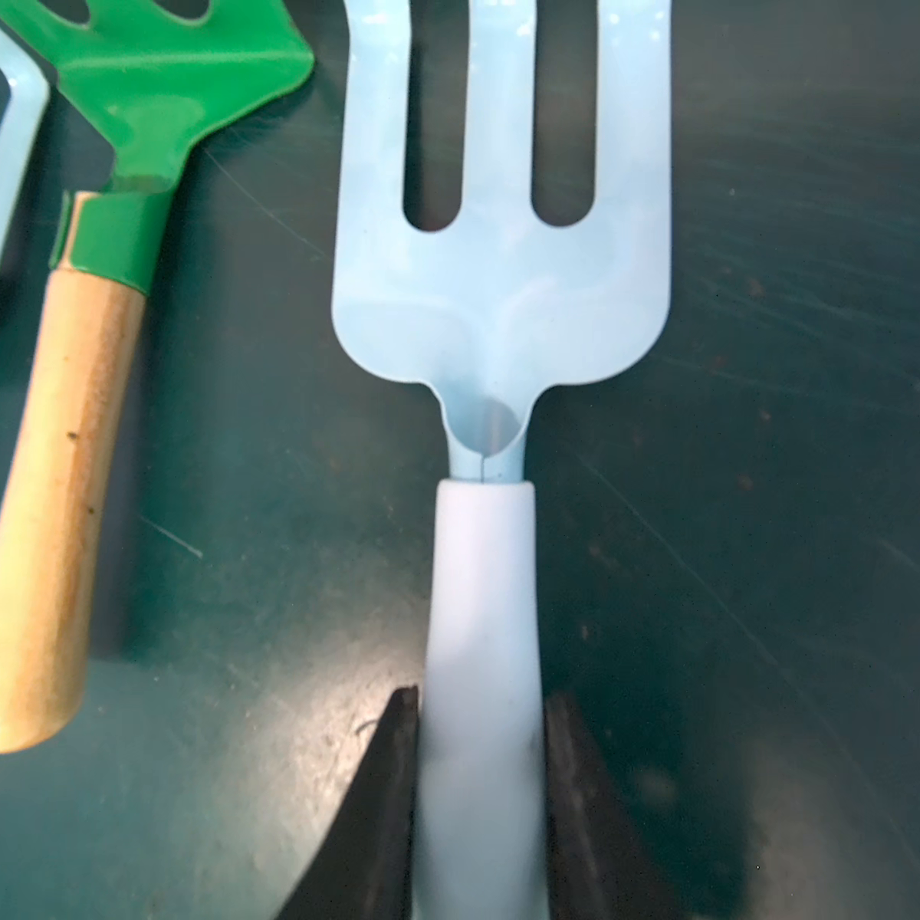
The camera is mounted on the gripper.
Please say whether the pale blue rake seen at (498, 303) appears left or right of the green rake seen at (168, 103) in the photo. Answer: Right.
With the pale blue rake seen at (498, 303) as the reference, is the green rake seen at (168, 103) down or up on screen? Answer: Up.
